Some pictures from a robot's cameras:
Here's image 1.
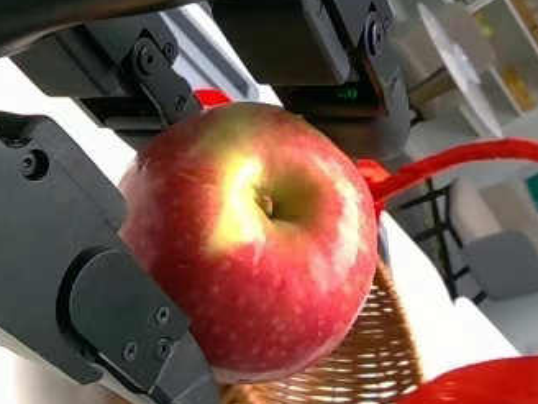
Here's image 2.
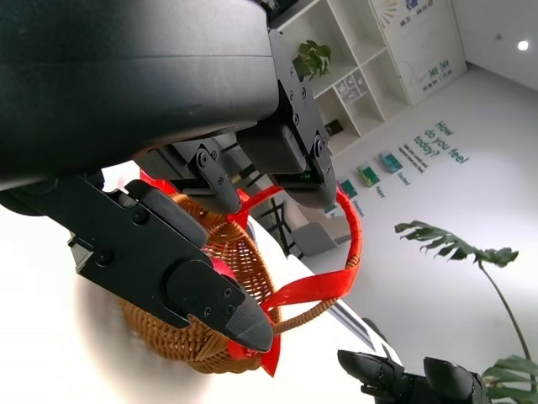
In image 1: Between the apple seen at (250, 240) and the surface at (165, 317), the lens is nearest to the surface at (165, 317).
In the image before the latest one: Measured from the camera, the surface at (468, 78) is 305.2 centimeters away.
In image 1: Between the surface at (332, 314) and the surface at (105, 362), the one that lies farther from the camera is the surface at (332, 314).
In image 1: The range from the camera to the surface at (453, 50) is 306.6 centimeters.
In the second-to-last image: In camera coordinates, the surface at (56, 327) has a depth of 9.9 centimeters.
